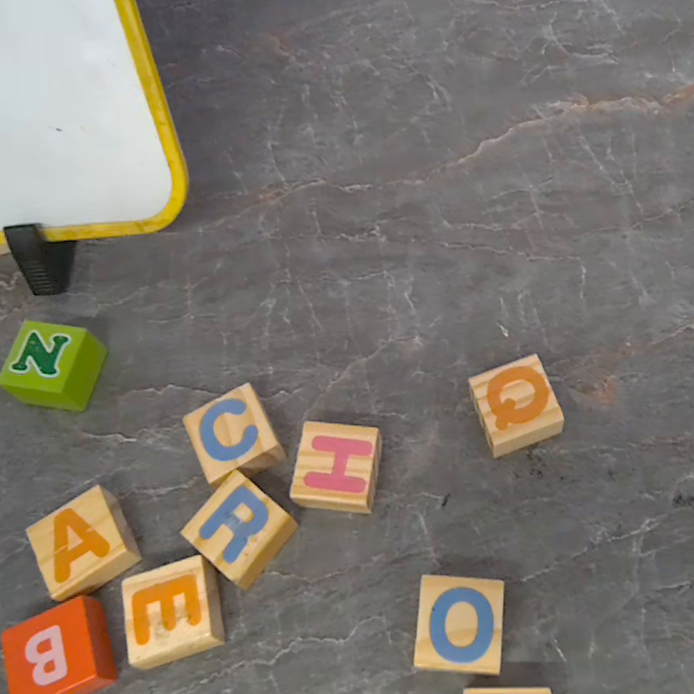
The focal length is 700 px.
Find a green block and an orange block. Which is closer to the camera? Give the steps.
Green block: pixel (56, 358), depth ≈ 28.9 cm
Orange block: pixel (56, 650), depth ≈ 24.8 cm
Compare the depths: 24.8 < 28.9
Closer: orange block
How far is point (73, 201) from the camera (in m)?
0.301
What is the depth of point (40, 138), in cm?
28.5
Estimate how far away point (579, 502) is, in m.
0.276
